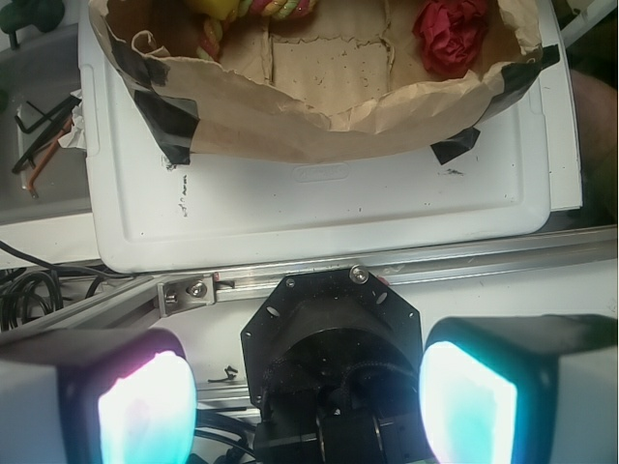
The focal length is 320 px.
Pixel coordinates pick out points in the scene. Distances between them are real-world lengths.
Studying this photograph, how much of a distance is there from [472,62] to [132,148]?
12.53 inches

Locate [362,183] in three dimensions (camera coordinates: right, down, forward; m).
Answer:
(0.063, -0.050, 0.296)

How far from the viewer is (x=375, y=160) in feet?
0.966

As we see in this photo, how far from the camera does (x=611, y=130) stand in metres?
0.451

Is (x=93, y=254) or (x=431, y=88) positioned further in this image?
(x=93, y=254)

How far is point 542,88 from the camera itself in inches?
11.51

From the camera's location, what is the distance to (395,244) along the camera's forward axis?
0.296 meters

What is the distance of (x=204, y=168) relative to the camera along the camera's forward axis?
0.300m

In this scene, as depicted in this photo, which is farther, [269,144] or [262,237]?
[262,237]

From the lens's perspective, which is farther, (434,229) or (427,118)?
(434,229)

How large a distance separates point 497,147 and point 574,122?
0.097 metres

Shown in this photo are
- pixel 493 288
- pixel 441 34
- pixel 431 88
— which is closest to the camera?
pixel 431 88

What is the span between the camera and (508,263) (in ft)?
0.959

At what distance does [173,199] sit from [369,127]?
0.210 meters

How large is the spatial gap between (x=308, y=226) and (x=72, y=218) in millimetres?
247

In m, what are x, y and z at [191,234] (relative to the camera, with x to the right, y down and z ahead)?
(-0.098, -0.002, 0.304)

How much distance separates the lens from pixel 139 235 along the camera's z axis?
0.305 meters

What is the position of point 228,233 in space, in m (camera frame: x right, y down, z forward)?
(-0.061, -0.003, 0.302)

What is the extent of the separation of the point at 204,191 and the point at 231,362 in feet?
0.598

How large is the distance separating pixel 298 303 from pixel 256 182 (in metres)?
0.118

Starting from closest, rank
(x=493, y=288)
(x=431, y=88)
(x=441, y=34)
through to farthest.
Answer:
(x=431, y=88)
(x=441, y=34)
(x=493, y=288)

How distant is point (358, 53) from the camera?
0.940 ft

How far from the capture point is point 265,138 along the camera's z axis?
0.628 ft
